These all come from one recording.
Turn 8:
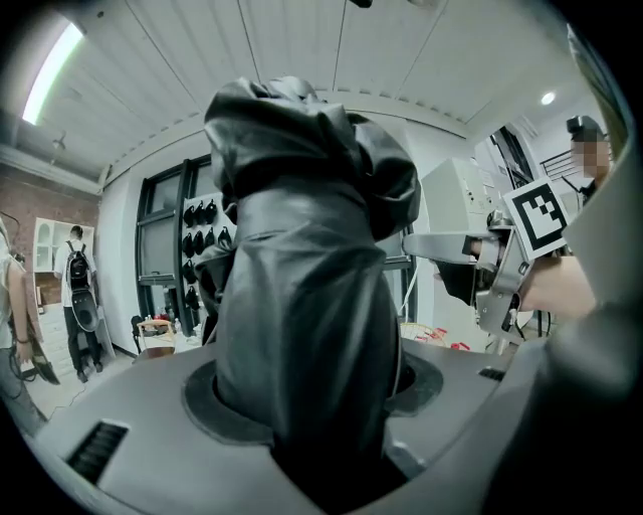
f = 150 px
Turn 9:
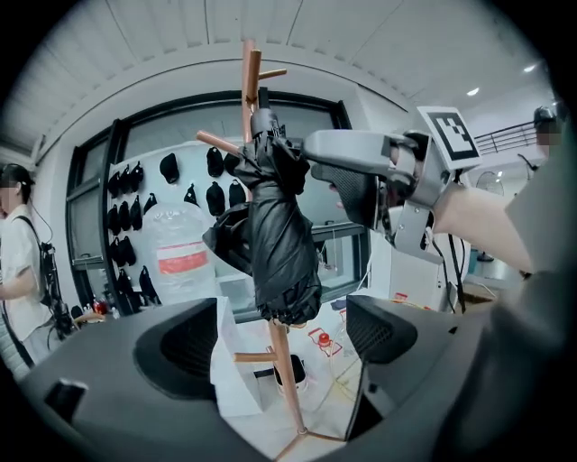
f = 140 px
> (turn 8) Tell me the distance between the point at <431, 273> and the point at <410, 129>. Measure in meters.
I get 1.56 metres.
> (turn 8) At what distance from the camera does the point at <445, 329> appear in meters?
That's 0.97 metres.
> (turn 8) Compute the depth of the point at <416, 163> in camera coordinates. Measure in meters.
Maybe 1.20 metres.
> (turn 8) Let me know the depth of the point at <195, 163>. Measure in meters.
I'd say 1.47 metres.
